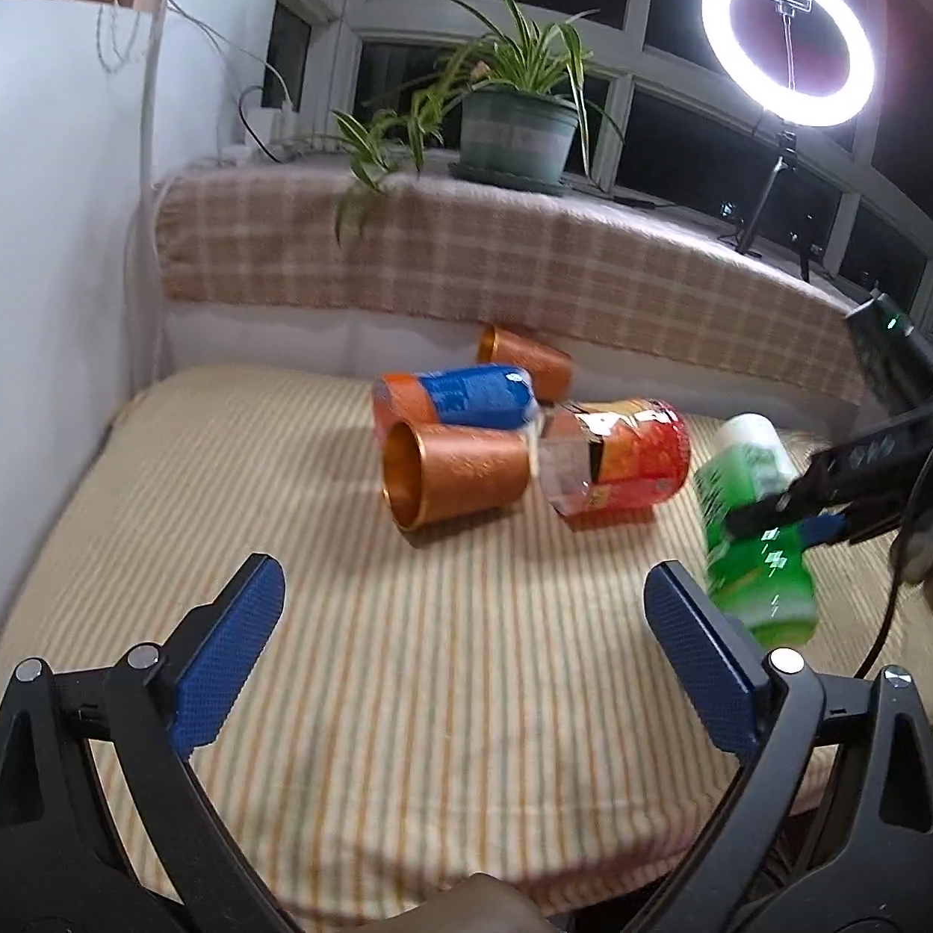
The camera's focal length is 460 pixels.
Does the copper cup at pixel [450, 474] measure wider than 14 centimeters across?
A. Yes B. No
B. No
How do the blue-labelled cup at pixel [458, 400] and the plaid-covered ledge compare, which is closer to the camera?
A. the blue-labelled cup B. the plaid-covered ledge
A. the blue-labelled cup
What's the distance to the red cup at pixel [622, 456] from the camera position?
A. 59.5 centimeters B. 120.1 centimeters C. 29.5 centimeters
C. 29.5 centimeters
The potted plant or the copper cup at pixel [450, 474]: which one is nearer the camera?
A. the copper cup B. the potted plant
A. the copper cup
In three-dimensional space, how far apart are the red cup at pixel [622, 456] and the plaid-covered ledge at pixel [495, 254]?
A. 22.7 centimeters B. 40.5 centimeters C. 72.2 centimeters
A. 22.7 centimeters
